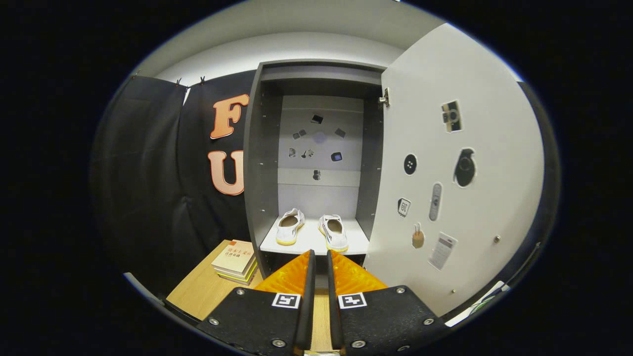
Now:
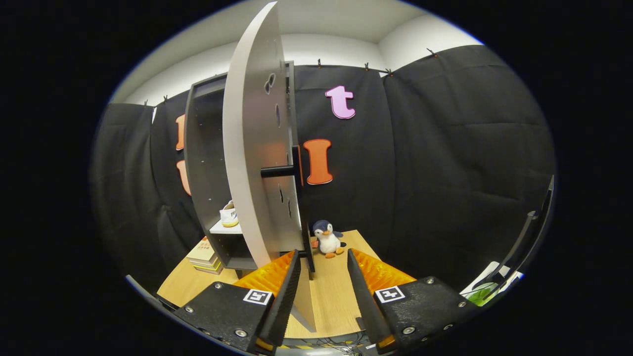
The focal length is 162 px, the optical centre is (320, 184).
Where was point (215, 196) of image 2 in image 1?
[268, 206]
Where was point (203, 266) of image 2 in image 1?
[231, 276]
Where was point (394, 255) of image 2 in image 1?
hidden
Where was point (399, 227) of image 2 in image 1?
hidden
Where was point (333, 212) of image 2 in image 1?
hidden
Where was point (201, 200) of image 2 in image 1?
[255, 209]
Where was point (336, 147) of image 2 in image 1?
hidden
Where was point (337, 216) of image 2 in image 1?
hidden
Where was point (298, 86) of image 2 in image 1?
hidden
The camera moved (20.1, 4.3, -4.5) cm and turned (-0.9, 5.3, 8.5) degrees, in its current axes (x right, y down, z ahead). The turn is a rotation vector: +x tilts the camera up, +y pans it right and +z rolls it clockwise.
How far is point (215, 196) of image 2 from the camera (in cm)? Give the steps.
In image 1: (268, 206)
Lens distortion: too large to triangulate
Depth by eye ≈ 54.0 cm
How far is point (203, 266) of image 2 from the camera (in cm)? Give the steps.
In image 1: (231, 276)
Lens distortion: too large to triangulate
Depth by eye ≈ 51.2 cm
